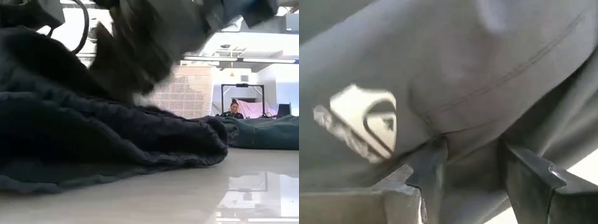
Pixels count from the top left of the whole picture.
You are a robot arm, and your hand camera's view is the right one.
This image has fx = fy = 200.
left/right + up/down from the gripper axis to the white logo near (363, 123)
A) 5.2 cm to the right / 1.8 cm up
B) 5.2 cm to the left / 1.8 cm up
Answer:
B
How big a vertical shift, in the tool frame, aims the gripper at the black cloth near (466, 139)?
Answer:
1.0 cm up
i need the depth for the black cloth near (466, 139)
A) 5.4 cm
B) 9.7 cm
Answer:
B
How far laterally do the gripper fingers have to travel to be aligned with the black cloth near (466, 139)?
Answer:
0.4 cm to the left
